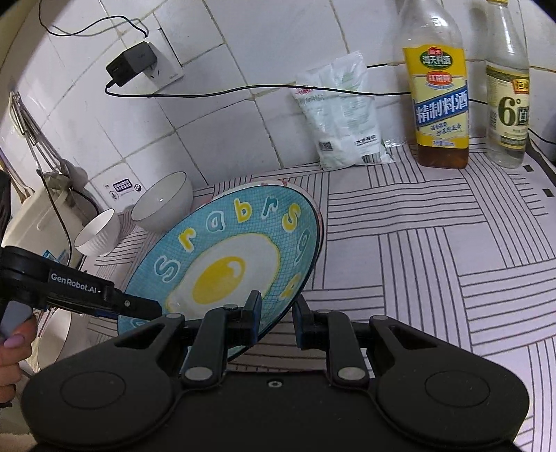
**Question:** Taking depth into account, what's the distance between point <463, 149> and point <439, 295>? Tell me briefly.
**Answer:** Roughly 0.19 metres in a straight line.

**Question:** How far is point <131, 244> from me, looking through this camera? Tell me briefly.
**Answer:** That's 0.44 metres.

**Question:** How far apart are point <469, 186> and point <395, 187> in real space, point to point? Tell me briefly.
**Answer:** Around 0.10 metres.

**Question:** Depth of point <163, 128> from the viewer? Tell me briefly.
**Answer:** Around 0.38 metres.

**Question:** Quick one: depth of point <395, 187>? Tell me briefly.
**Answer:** It's about 0.28 metres away.

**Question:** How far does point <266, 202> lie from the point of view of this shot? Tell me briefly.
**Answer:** Somewhere near 0.23 metres.

